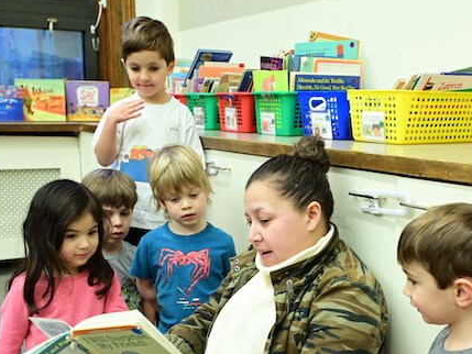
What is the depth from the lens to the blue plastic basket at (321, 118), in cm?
192.6
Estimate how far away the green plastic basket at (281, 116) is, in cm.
211.9
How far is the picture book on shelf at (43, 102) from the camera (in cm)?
352.0
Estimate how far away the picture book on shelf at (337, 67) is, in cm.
216.4
